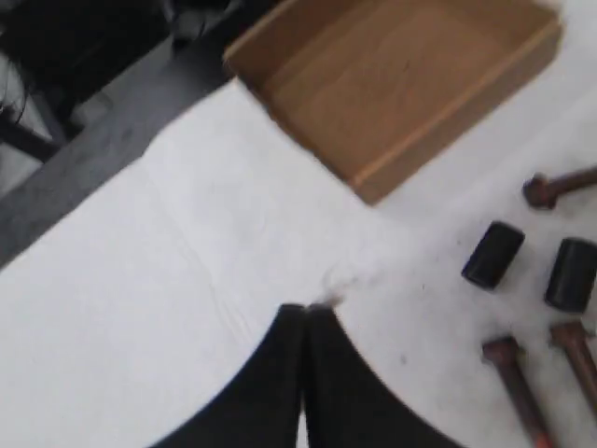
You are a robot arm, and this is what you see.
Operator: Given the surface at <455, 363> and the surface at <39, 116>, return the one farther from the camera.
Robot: surface at <39, 116>
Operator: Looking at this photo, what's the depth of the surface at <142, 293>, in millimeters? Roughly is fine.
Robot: 323
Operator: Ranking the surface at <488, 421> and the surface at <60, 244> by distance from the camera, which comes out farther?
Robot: surface at <60, 244>
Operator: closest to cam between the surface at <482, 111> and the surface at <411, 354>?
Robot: surface at <411, 354>
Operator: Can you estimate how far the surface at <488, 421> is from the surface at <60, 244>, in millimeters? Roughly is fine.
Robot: 326
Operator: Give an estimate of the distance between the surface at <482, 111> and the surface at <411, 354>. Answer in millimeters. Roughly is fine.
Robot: 151
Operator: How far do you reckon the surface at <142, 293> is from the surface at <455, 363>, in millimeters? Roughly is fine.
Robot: 209
